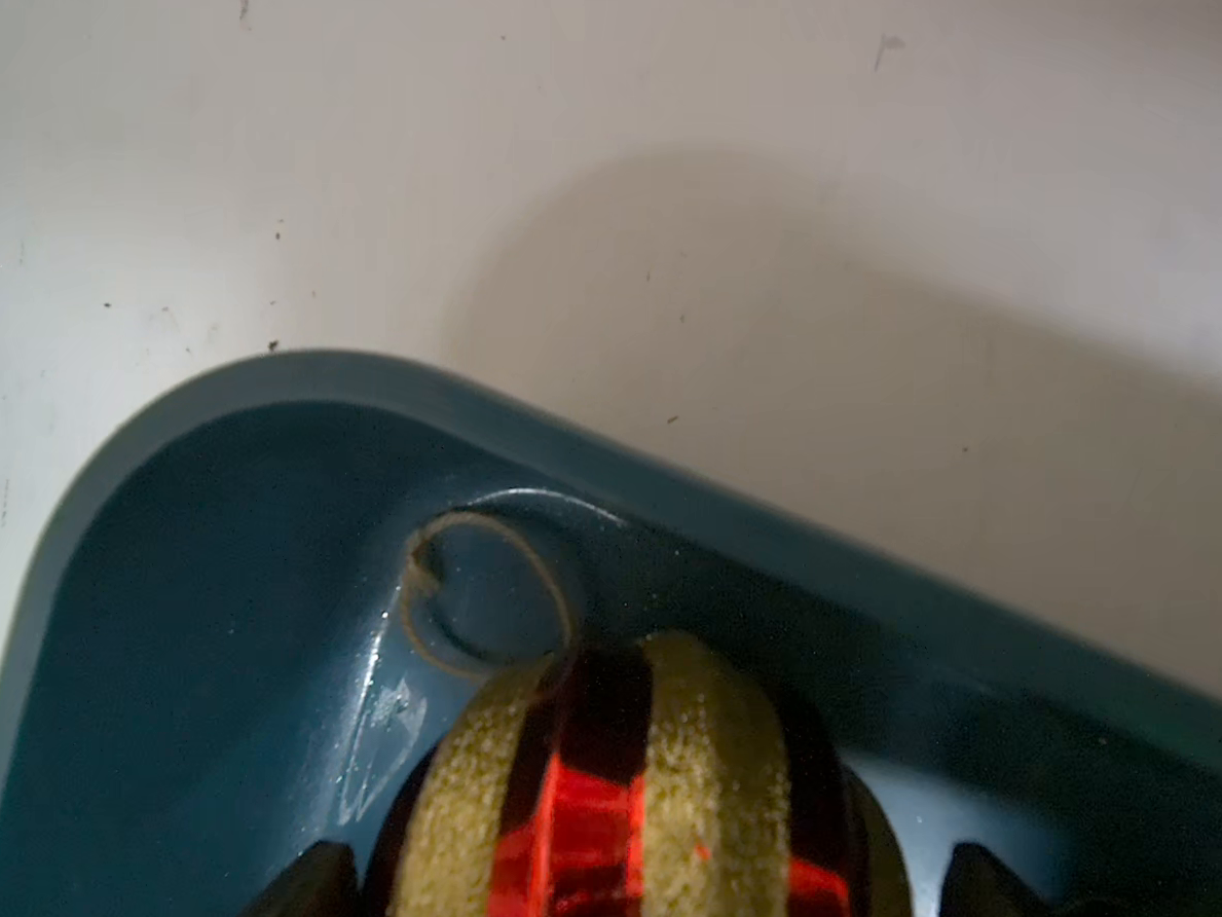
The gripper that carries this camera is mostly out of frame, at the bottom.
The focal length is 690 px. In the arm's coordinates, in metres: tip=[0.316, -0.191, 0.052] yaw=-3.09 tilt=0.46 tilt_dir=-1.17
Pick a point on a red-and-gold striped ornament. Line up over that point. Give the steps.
Red-and-gold striped ornament: pixel (640, 893)
Going straight down, the gripper lands at: (648, 882)
Offset right in the picture ≈ 0.004 m
Offset up in the picture ≈ 0.012 m
Picture right, in the arm's axes = (cos(yaw), sin(yaw)) = (cos(-3.09), sin(-3.09)) = (-0.999, -0.052)
Picture up, in the arm's axes = (-sin(yaw), cos(yaw)) = (0.052, -0.999)
Move = offset right × picture right + offset up × picture up = 0.004 × (-0.999, -0.052) + 0.012 × (0.052, -0.999) = (-0.003, -0.012) m
New position = tip + move = (0.316, -0.191) + (-0.003, -0.012) = (0.313, -0.203) m
Distance to move = √((-0.003)² + (-0.012)²) = 0.012 m
Lined up before the move (within 0.02 m)? 0.012 < 0.02, so yes
